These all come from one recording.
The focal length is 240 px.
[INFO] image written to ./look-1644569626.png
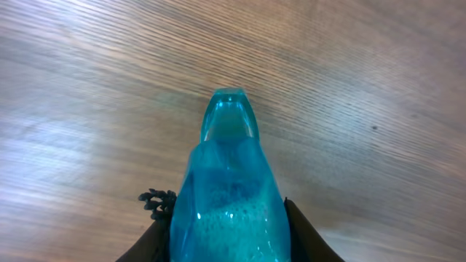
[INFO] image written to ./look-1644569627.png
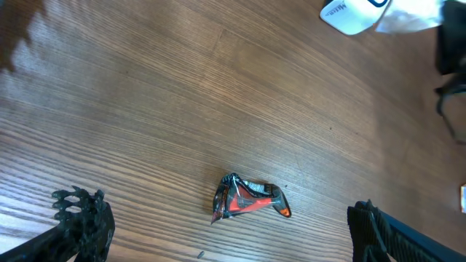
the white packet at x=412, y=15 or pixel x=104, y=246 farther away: the white packet at x=412, y=15
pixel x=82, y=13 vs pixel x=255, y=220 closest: pixel x=82, y=13
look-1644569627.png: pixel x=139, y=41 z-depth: 308 mm
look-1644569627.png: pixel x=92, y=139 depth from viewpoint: 292 mm
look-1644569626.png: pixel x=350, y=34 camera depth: 198 mm
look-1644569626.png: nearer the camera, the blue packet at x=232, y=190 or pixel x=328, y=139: the blue packet at x=232, y=190
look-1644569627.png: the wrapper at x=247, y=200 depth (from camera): 344 mm
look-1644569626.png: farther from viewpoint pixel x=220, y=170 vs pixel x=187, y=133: pixel x=187, y=133
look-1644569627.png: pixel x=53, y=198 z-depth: 279 mm
